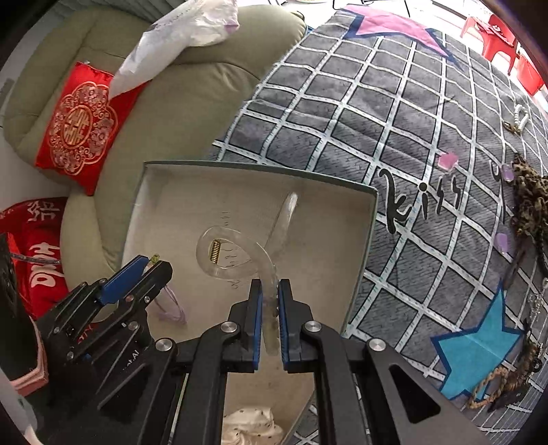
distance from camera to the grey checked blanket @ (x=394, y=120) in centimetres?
13.4 centimeters
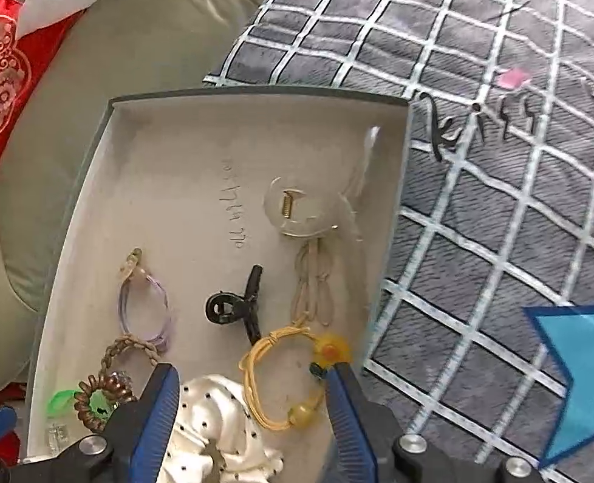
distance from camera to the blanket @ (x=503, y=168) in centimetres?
18.1 centimeters
